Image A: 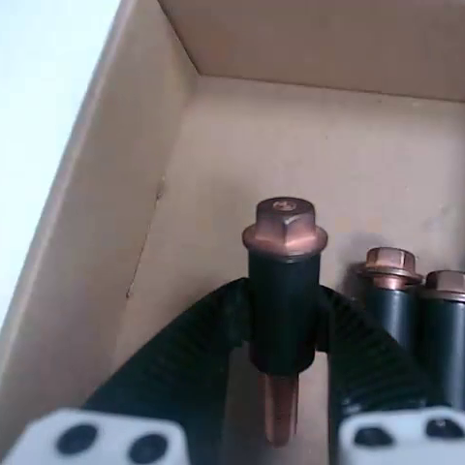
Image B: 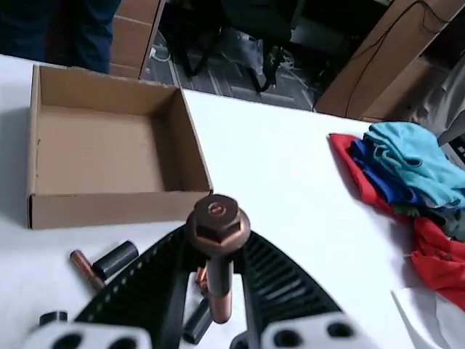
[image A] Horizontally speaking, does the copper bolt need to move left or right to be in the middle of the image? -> Left.
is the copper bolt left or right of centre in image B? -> Left.
